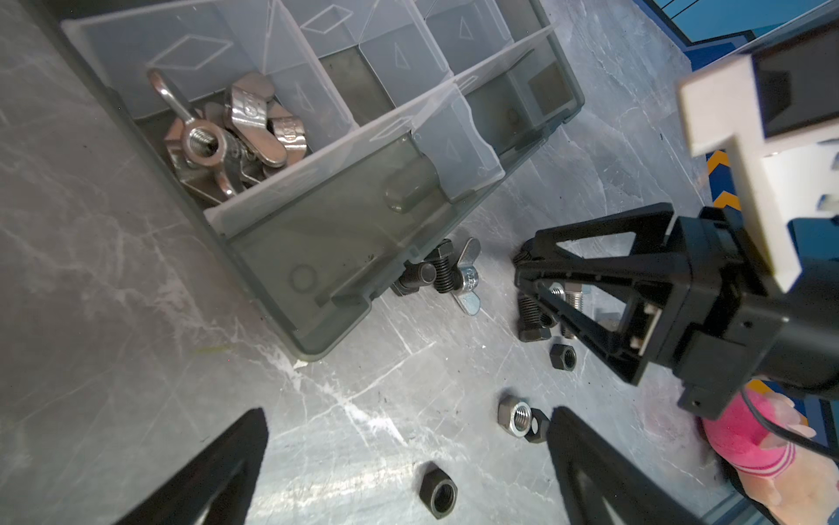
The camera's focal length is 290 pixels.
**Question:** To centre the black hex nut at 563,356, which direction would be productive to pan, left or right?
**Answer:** Right

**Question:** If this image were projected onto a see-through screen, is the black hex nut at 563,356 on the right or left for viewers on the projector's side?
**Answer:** Right

